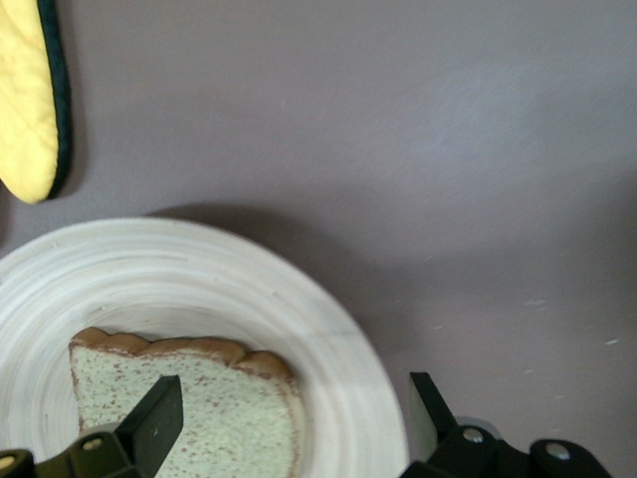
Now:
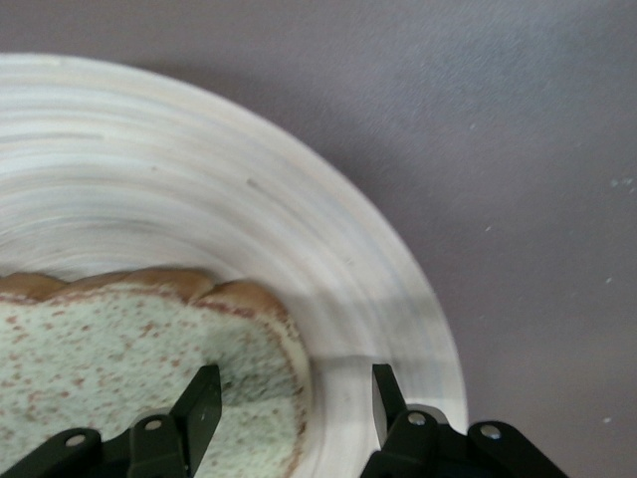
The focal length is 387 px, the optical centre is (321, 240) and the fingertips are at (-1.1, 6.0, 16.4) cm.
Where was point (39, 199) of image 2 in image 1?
[142, 290]
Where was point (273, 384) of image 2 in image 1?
[278, 425]
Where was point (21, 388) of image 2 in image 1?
[114, 410]
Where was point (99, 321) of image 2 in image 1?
[170, 371]
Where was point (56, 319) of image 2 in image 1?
[143, 368]
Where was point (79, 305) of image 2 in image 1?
[159, 360]
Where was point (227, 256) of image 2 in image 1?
[256, 335]
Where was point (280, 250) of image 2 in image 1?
[290, 335]
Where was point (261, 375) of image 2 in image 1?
[271, 418]
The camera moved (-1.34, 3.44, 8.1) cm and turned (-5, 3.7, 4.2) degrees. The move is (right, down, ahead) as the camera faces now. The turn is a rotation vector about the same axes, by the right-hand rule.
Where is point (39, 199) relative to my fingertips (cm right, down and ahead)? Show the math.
Match in image 1: (142, 290)
Lens distortion: small
With the camera's turn undone = (142, 290) rotated by (5, -3.7, -4.2) degrees = (116, 271)
Parallax in x = 116 - 39 = 77 px
Pixels from centre = 116 - 321 = -205 px
Depth = (focal length × move right - pixels from centre × move ahead) / parallax = (387 × (-1.34) - (-205) × 8.1) / 77 = (-518.58 - (-1660.5)) / 77 = 1141.92 / 77 = 14.8 cm
Right of the camera = (x - centre x) × depth / focal length = (39 - 321) × 14.8 / 387 = -10.8 cm
Down from the camera = (y - centre y) × depth / focal length = (199 - 240) × 14.8 / 387 = -1.6 cm
From the fingertips = (right, down, depth) - fingertips = (-10.8, -1.6, 14.8) - (-1.1, 6.0, 16.4) = (-9.7, -7.6, -1.6) cm
Is that point where the fingertips would close? no
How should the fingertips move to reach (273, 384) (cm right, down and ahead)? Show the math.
Match in image 1: (278, 425)
Lens distortion: small
With the camera's turn undone = (278, 425) rotated by (5, -3.7, -4.2) degrees = (267, 390)
Parallax in x = 267 - 273 = -6 px, too small to triangulate
Estimated depth ≈ 15.9 cm
Right of the camera = (x - centre x) × depth / focal length = (273 - 321) × 15.9 / 387 = -2.0 cm
Down from the camera = (y - centre y) × depth / focal length = (384 - 240) × 15.9 / 387 = 5.9 cm
From the fingertips = (right, down, depth) - fingertips = (-2.0, 5.9, 15.9) - (-1.1, 6.0, 16.4) = (-0.9, -0.1, -0.5) cm
Is that point where the fingertips would close? yes
